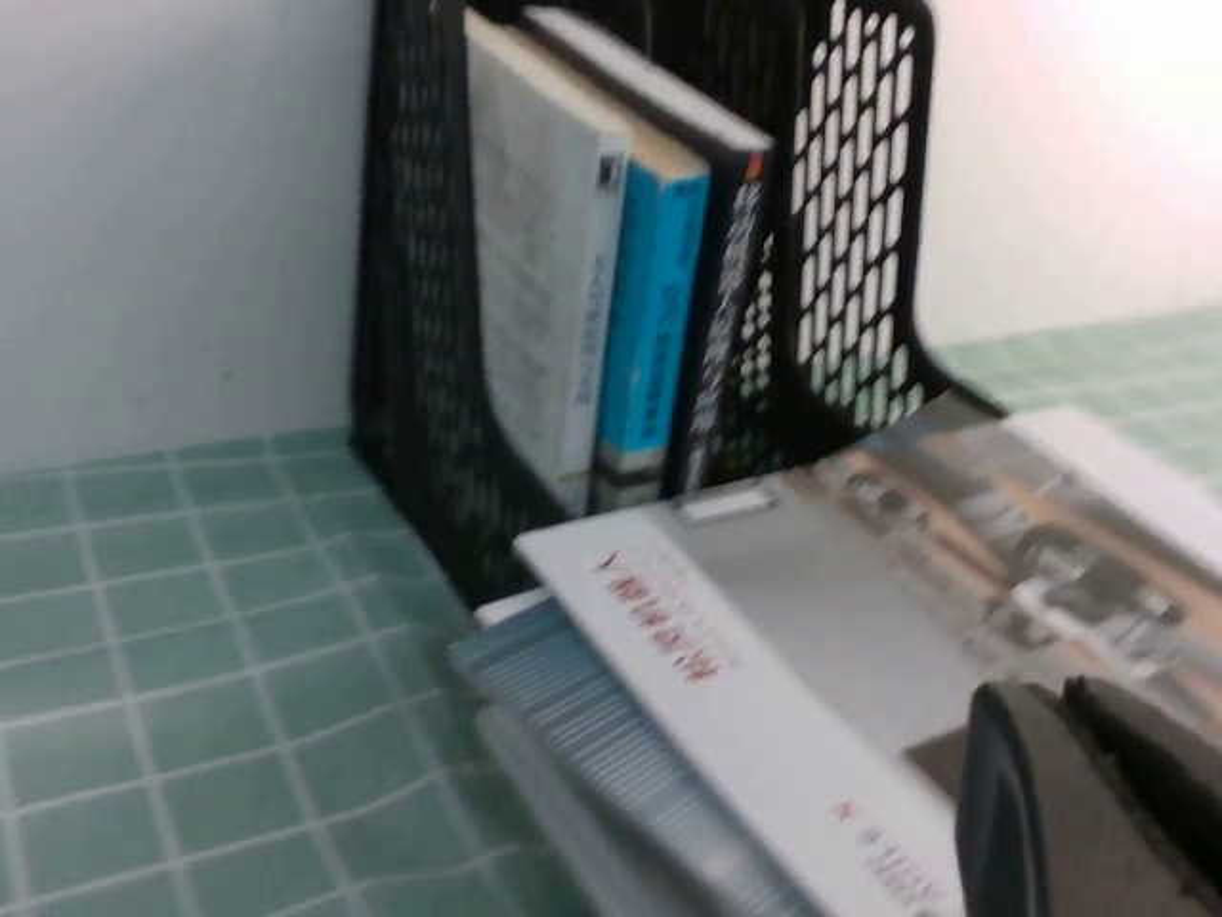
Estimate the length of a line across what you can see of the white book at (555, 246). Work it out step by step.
Real size ≈ 15.5 cm
Edge pixels: (546, 62), (568, 506)
Apparent size = √((568 − 546)² + (506 − 62)²) = 445 px
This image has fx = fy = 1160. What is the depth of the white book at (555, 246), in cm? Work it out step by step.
Distance = focal length × real size ÷ apparent size = 1160 × 15.5 ÷ 445 = 40.4 cm
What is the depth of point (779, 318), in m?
0.577
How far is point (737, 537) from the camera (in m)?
0.418
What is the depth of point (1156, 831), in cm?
8.4
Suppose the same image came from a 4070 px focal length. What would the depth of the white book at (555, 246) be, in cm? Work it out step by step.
Distance = focal length × real size ÷ apparent size = 4070 × 15.5 ÷ 445 = 141.8 cm
